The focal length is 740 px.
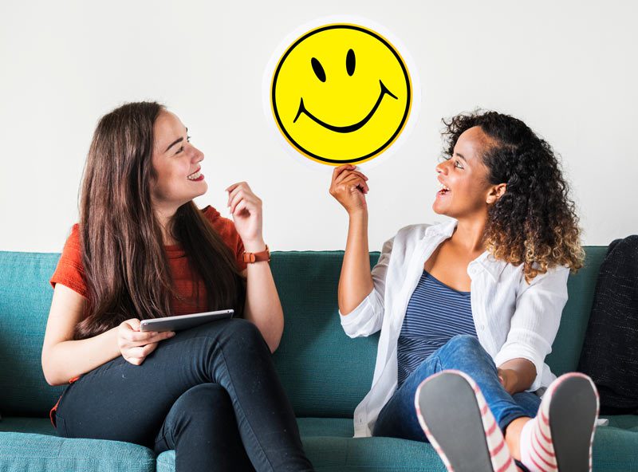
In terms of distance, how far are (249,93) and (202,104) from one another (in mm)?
178

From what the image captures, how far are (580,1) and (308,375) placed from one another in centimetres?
162

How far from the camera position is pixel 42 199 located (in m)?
2.81

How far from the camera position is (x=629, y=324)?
2107 millimetres

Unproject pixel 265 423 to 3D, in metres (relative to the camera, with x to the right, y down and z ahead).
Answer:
(-0.11, 0.38, 1.50)

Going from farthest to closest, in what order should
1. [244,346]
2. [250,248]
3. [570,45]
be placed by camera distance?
[570,45] > [250,248] > [244,346]

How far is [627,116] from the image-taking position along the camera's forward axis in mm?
2617

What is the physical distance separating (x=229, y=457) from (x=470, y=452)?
1.60ft

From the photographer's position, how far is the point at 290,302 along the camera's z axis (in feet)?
7.23

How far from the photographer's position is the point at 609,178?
264 cm

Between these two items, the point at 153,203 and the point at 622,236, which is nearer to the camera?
the point at 153,203

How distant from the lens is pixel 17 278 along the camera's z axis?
2.18m

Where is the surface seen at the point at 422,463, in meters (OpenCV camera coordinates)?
(0.23, 0.50, 1.62)

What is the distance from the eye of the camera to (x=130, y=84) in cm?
273

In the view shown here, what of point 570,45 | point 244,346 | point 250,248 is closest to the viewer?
point 244,346

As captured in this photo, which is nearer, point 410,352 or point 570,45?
point 410,352

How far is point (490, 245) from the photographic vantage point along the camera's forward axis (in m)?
1.99

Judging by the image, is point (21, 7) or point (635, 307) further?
point (21, 7)

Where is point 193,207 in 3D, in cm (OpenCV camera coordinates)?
(-35, -8, 206)

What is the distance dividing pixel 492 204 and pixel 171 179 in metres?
0.87

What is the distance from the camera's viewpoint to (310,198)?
8.96 ft

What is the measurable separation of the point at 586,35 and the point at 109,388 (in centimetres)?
201

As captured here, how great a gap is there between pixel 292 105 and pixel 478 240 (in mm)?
837
